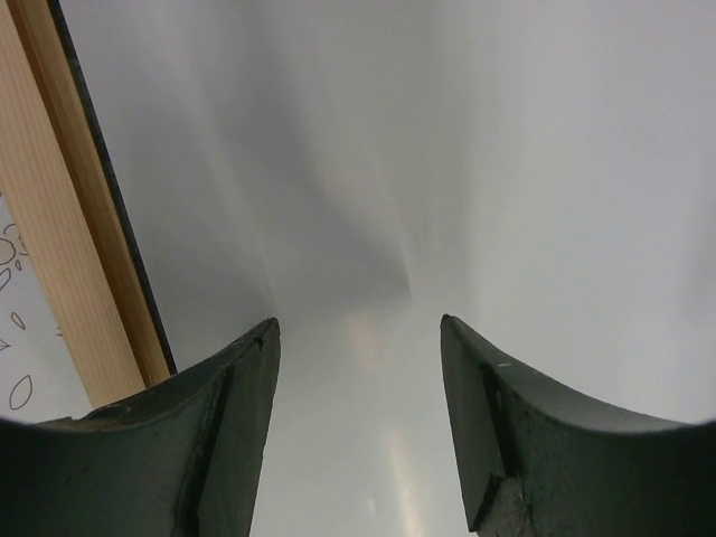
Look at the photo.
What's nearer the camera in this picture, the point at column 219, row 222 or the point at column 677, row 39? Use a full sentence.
In the depth comparison of the point at column 219, row 222 and the point at column 677, row 39, the closer one is the point at column 219, row 222.
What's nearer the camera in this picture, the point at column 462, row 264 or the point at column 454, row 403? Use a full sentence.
In the depth comparison of the point at column 462, row 264 and the point at column 454, row 403, the closer one is the point at column 454, row 403.
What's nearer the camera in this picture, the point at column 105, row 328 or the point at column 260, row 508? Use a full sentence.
In the depth comparison of the point at column 105, row 328 and the point at column 260, row 508, the closer one is the point at column 105, row 328.
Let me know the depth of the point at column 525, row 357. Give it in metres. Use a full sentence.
The point at column 525, row 357 appears at a camera distance of 0.203 m.
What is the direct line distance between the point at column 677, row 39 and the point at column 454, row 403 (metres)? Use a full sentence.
Measured in 3D, the distance from the point at column 677, row 39 to the point at column 454, row 403 is 0.173 m.
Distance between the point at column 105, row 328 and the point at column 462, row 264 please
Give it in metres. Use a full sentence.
The 3D distance between the point at column 105, row 328 and the point at column 462, row 264 comes to 0.125 m.
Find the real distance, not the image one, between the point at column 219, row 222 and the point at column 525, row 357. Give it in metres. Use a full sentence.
In the real scene, the point at column 219, row 222 and the point at column 525, row 357 are separated by 0.147 m, point to point.
